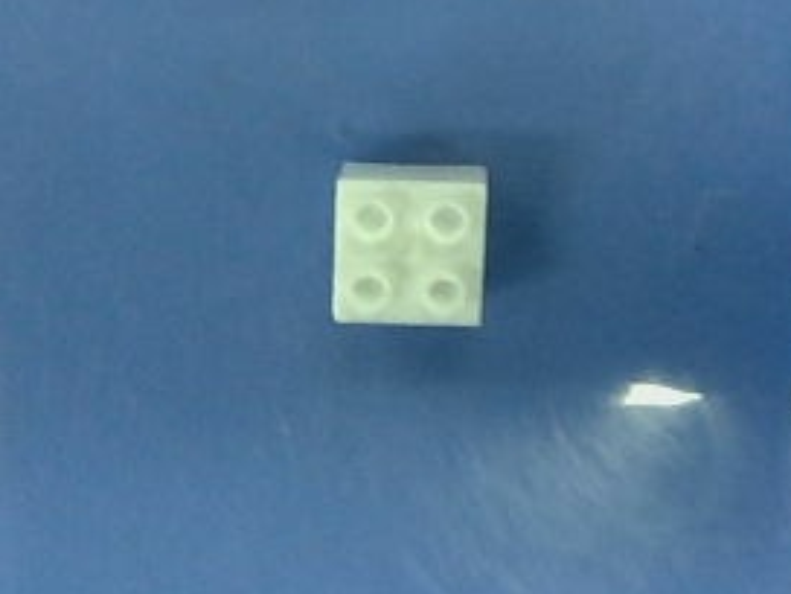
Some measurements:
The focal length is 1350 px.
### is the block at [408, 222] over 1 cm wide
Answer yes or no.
yes

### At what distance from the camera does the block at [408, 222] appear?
294 mm

